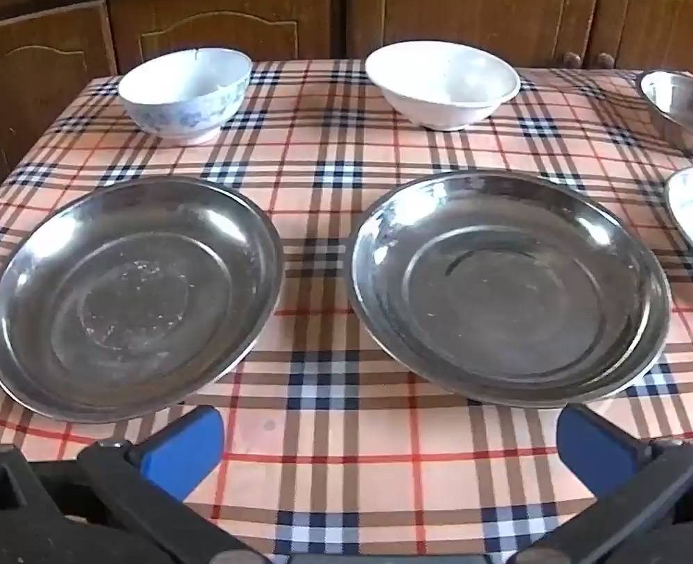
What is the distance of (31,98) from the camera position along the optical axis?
2.674 feet

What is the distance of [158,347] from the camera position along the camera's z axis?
12.45 inches

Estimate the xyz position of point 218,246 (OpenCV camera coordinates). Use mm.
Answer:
(-95, -26, 375)

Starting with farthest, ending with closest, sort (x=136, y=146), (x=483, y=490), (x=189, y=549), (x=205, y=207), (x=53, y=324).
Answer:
(x=136, y=146), (x=205, y=207), (x=53, y=324), (x=483, y=490), (x=189, y=549)

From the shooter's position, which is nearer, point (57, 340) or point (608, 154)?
point (57, 340)

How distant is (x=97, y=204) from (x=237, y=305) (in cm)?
15.9

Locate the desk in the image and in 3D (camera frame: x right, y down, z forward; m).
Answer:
(366, 471), at (0.010, 0.099, 0.258)

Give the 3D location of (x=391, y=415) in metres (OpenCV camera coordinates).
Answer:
(0.024, 0.075, 0.281)

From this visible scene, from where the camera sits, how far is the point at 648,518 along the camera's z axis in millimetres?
64

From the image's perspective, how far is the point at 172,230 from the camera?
1.270ft

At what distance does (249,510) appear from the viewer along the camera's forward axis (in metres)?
0.243

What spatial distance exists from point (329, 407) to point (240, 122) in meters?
0.342

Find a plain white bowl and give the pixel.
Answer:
[441, 93]

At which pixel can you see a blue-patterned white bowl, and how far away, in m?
(184, 103), 0.409 m

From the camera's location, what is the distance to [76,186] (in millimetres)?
434

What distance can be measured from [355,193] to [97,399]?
25.5 centimetres

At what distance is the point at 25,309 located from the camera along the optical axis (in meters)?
0.322

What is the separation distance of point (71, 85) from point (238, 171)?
0.600 metres

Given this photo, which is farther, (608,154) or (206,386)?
(608,154)

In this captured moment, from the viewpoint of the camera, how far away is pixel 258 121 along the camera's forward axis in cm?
51.4
